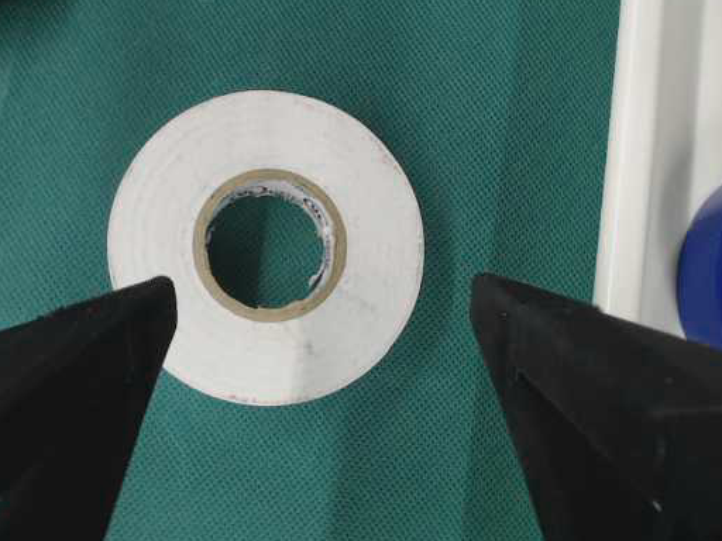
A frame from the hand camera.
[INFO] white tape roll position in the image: (265,265)
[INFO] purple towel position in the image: Not in this picture.
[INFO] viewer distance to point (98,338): 12 centimeters.
